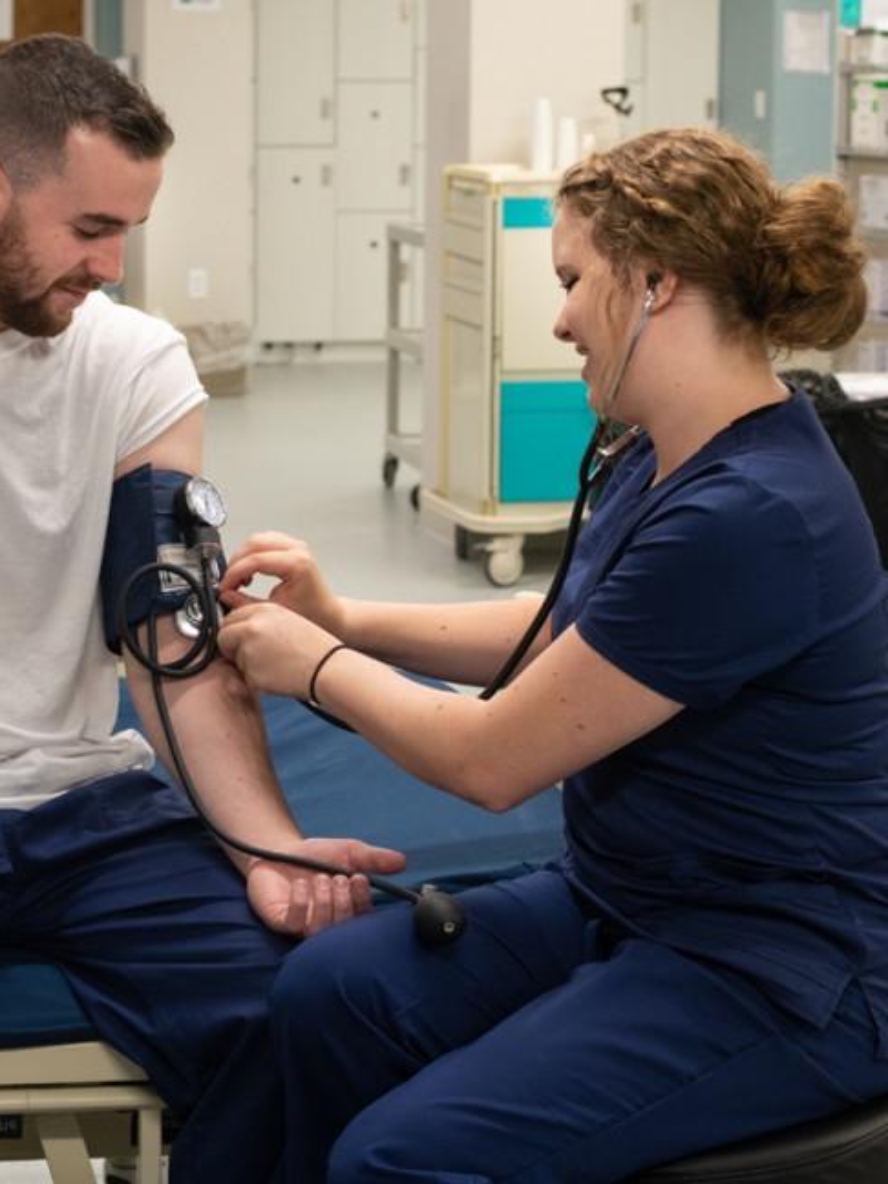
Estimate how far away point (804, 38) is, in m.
7.891
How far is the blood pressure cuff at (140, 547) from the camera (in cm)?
206.8
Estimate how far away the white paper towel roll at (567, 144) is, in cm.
548.4
